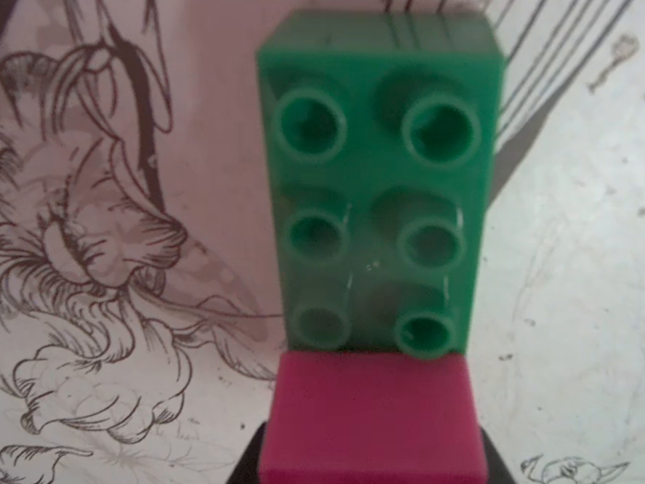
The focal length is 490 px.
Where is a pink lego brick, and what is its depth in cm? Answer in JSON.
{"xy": [374, 467], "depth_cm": 6.8}
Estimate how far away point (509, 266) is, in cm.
9.7
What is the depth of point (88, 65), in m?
0.09
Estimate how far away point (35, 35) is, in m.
0.09
